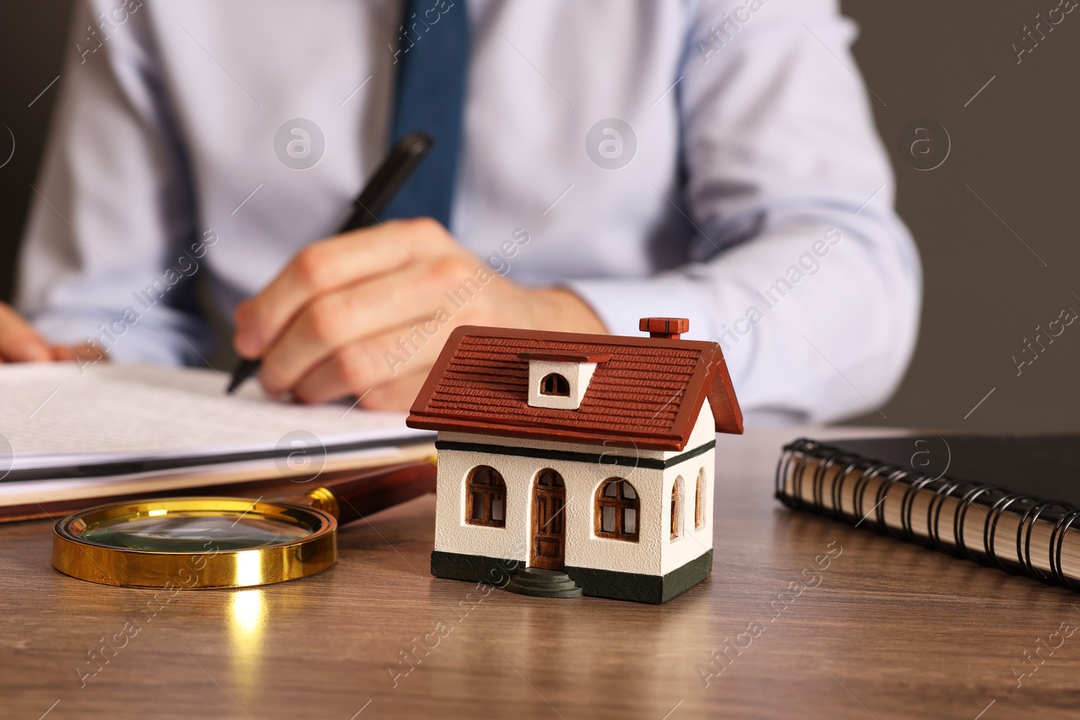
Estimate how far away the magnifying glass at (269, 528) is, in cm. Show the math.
Edge pixels: (52, 547), (435, 491)
Actual span ≈ 11.6 cm
Span in the image = √((435 − 52)² + (547 − 491)²) = 387 px
Focal length ≈ 3040 px
Depth = focal length × actual span ÷ span in the image = 3040 × 11.6 ÷ 387 = 91.1 cm
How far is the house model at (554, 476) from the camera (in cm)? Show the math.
Edge pixels: (407, 424), (743, 424)
Actual span ≈ 9.9 cm
Span in the image = 743 − 407 = 336 px
Depth = focal length × actual span ÷ span in the image = 3040 × 9.9 ÷ 336 = 89.6 cm
